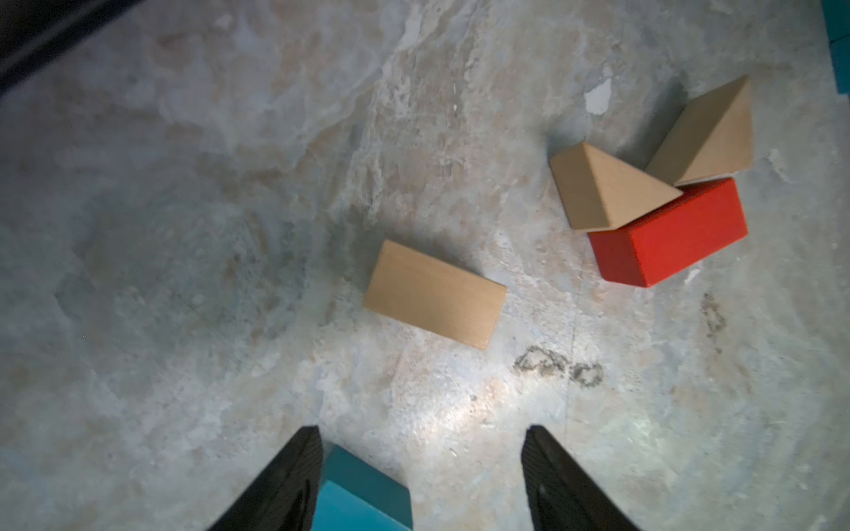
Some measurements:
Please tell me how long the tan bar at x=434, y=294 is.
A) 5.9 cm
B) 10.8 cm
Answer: A) 5.9 cm
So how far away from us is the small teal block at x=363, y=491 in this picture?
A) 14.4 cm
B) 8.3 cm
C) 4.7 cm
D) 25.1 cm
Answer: A) 14.4 cm
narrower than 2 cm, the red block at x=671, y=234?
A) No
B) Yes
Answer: A) No
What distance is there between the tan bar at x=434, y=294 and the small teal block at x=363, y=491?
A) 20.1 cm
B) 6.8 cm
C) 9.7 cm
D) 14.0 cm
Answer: C) 9.7 cm
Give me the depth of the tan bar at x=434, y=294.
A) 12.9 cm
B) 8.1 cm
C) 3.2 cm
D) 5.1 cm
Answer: A) 12.9 cm
